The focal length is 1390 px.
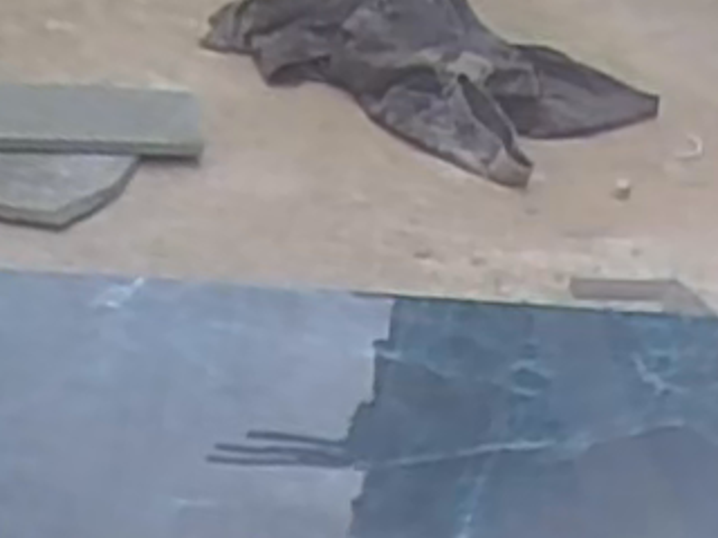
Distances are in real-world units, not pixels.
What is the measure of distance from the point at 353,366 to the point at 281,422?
0.068 m

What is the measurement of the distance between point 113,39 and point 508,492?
0.955 metres

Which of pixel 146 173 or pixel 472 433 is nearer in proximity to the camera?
pixel 472 433

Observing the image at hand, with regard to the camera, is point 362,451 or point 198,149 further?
point 198,149

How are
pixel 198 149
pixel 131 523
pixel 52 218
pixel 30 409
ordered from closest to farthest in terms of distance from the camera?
pixel 131 523 → pixel 30 409 → pixel 52 218 → pixel 198 149

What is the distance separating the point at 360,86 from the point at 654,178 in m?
0.328

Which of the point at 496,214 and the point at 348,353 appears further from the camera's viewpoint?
the point at 496,214

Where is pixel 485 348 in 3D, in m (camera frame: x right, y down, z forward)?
(0.082, 0.051, 0.896)

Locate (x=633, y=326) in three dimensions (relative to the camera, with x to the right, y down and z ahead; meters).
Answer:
(0.187, 0.039, 0.947)

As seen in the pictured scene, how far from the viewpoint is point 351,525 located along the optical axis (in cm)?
73.6

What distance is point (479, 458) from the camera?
0.802 metres

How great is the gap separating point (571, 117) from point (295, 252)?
431mm

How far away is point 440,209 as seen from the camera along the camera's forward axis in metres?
1.307

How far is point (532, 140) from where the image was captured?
57.16 inches

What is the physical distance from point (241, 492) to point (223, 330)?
5.76 inches

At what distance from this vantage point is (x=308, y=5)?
5.082 feet

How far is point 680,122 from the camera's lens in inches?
61.32

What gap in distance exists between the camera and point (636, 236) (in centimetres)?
129.9

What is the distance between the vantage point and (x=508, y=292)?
3.914 feet

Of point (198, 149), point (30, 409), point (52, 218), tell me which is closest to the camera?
point (30, 409)

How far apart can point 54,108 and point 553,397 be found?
663 mm

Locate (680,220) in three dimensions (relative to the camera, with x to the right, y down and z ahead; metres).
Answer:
(0.314, -0.047, 1.343)

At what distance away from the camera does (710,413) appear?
86.8cm
